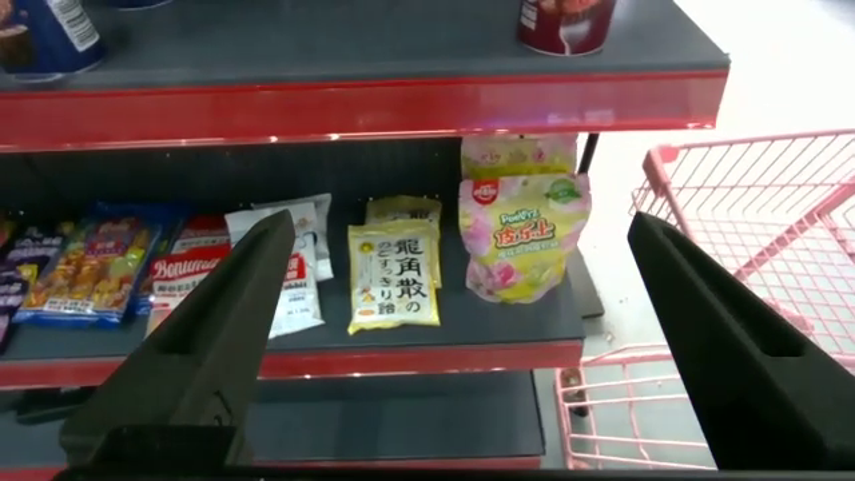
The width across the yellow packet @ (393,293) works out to 12.4 cm.
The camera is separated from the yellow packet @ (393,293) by 65.8 cm.
